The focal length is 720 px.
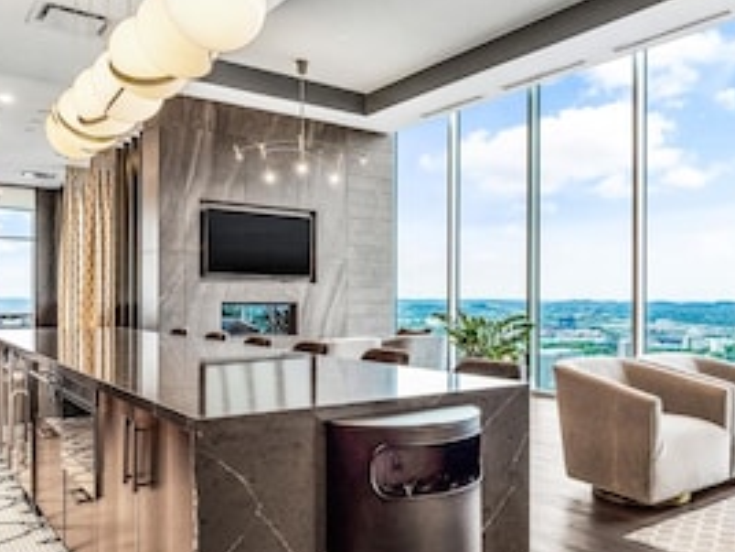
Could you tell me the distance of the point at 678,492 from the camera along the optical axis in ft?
12.0

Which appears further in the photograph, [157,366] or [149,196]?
[149,196]

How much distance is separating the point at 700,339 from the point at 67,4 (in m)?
5.78

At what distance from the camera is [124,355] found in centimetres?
313

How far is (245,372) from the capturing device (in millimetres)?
2526

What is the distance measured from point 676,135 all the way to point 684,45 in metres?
0.81

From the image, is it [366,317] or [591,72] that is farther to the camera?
[366,317]

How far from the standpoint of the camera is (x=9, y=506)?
13.3 ft

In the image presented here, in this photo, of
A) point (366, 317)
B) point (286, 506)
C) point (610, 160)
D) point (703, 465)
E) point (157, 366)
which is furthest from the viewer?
point (366, 317)

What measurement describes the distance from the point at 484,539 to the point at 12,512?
9.38ft

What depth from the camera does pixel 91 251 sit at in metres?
10.0

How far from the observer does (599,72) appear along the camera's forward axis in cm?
710

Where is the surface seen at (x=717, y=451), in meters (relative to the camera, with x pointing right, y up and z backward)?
(1.97, -0.99, -3.83)

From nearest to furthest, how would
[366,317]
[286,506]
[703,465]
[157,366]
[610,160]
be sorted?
1. [286,506]
2. [157,366]
3. [703,465]
4. [610,160]
5. [366,317]

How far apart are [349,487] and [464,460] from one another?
295 millimetres

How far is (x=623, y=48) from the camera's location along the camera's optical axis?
6074 mm

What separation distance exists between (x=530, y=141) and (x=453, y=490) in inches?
261

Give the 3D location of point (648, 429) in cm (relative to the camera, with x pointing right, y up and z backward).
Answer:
(144, -78, -351)

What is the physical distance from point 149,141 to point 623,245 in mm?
5046

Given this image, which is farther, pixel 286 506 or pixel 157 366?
pixel 157 366

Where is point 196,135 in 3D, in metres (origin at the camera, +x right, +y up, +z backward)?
(-1.77, 1.48, -8.08)

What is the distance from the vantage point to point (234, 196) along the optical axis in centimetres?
832

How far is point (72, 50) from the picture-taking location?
22.0 ft
